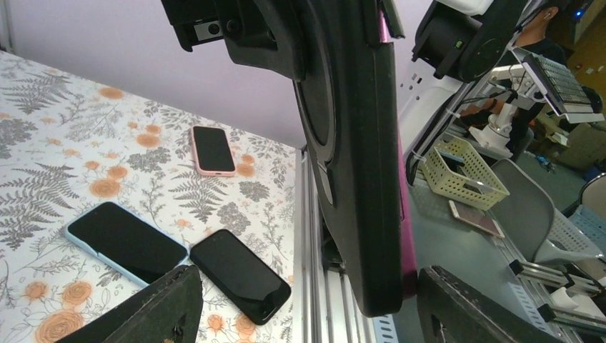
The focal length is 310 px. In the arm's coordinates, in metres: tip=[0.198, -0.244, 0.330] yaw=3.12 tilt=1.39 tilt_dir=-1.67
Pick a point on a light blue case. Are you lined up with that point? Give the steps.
Light blue case: at (72, 239)
Going straight down, the gripper lands: below the picture
Offset right in the picture ≈ -0.207 m
Offset up in the picture ≈ 0.208 m
Picture right, in the arm's axes = (cos(yaw), sin(yaw)) = (cos(3.12), sin(3.12)) = (-1.000, 0.022)
Picture up, in the arm's axes = (-sin(yaw), cos(yaw)) = (-0.022, -1.000)
Move = offset right × picture right + offset up × picture up = -0.207 × (-1.000, 0.022) + 0.208 × (-0.022, -1.000) = (0.202, -0.213) m
Target = tip + move = (0.198, -0.244) + (0.202, -0.213) = (0.400, -0.457) m
Distance to move = √(0.202² + (-0.213)²) = 0.294 m
Lined up (within 0.02 m)? 0.294 ≥ 0.02, so no
